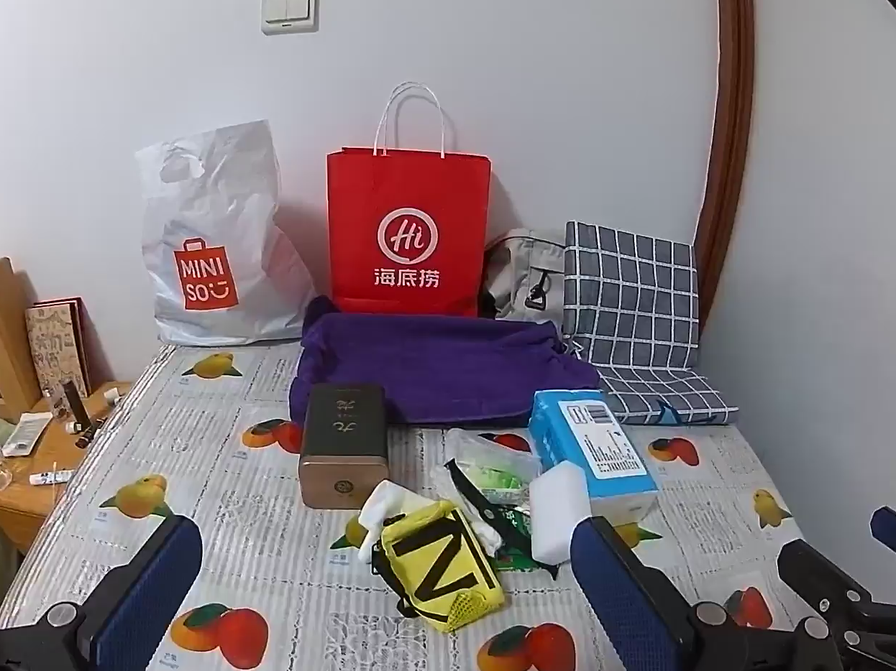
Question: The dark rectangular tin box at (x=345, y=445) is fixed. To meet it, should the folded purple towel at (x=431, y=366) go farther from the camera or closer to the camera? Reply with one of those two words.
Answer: Closer.

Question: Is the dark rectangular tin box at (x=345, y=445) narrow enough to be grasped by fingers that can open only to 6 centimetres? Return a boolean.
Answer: False

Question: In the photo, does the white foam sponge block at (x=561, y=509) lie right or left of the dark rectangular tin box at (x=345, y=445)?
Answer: Right.

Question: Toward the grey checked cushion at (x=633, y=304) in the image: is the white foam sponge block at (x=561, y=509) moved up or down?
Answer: Up.

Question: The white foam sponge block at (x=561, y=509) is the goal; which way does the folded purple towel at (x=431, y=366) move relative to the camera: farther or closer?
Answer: Closer.

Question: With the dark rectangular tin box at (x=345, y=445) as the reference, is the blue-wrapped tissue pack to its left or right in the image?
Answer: Right.

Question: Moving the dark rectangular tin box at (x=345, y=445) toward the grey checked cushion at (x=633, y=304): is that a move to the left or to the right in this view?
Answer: Right.

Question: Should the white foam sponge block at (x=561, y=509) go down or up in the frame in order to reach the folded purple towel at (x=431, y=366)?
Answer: Up.

